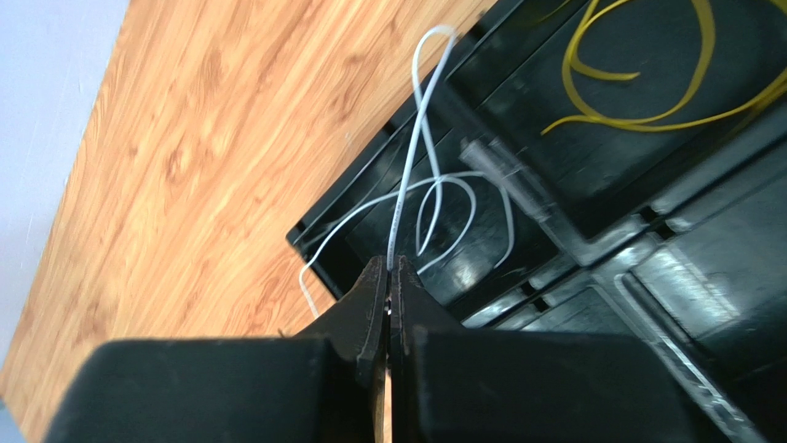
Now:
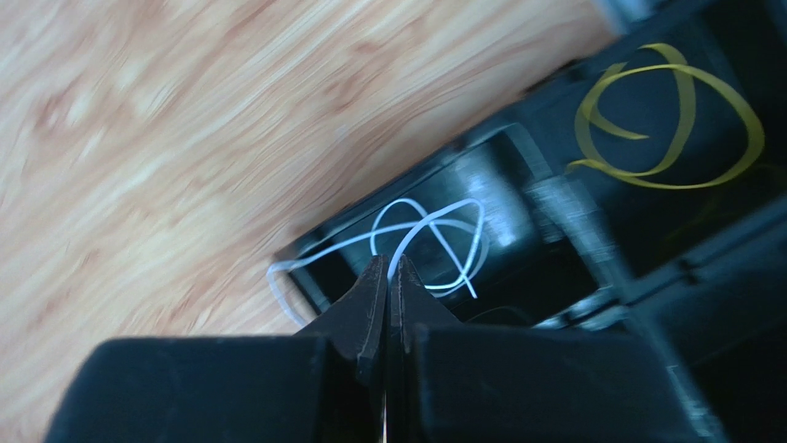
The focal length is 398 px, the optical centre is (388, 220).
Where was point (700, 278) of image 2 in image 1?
[676, 226]
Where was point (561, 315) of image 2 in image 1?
[519, 286]
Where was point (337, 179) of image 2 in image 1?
hidden
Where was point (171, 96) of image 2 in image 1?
[233, 137]
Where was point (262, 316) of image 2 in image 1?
[315, 307]
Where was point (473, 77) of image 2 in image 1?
hidden
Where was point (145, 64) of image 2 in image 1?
[215, 117]
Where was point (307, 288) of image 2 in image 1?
[323, 277]
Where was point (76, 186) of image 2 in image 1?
[190, 215]
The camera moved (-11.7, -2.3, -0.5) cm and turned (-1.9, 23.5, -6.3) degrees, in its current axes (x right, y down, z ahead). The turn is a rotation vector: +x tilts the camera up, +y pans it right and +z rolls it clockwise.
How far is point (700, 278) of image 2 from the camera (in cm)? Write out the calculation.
Match in image 1: (676, 226)
Lens distortion: small
Corrected for the turn = (676, 226) rotated by (1.9, -23.5, 6.3) degrees = (474, 231)
Parallax in x = 474 - 700 = -226 px
Pixels from centre = 474 - 388 = 86 px
Depth = (focal length × move right - pixels from centre × move ahead) / parallax = (398 × (-11.7) - 86 × (-0.5)) / (-226) = (-4656.6 - (-43)) / (-226) = -4613.6 / (-226) = 20.4 cm
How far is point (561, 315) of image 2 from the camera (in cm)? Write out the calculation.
Match in image 1: (519, 286)
Lens distortion: small
Corrected for the turn = (519, 286) rotated by (1.9, -23.5, 6.3) degrees = (344, 274)
Parallax in x = 344 - 561 = -217 px
Pixels from centre = 344 - 388 = -44 px
Depth = (focal length × move right - pixels from centre × move ahead) / parallax = (398 × (-11.7) - (-44) × (-0.5)) / (-217) = (-4656.6 - 22) / (-217) = -4678.6 / (-217) = 21.6 cm
